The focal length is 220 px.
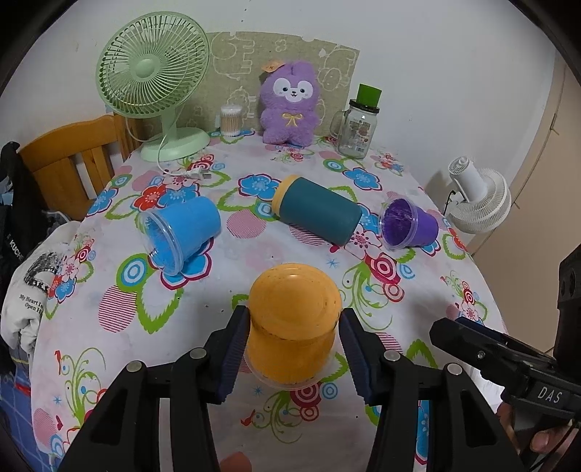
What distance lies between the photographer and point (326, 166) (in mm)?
443

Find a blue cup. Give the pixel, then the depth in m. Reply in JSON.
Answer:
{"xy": [181, 232], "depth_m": 0.200}

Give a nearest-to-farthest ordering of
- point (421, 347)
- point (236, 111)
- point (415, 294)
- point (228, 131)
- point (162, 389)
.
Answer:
point (162, 389) → point (421, 347) → point (415, 294) → point (236, 111) → point (228, 131)

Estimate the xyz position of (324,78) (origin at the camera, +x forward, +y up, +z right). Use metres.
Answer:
(0.447, 0.454, 0.083)

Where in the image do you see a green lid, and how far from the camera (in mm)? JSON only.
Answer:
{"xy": [368, 96], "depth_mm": 381}

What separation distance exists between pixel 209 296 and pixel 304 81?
1.620 ft

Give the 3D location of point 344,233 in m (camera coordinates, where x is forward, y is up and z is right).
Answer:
(0.262, 0.024, 0.062)

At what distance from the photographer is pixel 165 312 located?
200mm

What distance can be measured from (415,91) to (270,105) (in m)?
0.455

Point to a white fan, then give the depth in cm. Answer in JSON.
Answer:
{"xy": [479, 200], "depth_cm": 56.0}

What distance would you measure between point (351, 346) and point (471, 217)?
2.589ft

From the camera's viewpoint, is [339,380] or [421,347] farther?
[421,347]

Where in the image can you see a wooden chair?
(69, 159)

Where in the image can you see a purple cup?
[408, 223]

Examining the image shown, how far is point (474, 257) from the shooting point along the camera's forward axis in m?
1.043

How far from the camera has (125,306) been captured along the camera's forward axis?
0.625 ft

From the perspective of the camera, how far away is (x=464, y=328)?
97mm

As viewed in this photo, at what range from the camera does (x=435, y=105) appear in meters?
0.502

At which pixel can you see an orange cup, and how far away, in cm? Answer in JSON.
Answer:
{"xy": [294, 320], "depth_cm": 11.2}

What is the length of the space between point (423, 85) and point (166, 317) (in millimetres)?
828

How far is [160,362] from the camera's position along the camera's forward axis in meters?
0.166

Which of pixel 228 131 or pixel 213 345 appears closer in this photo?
pixel 213 345

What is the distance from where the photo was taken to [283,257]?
0.268 meters
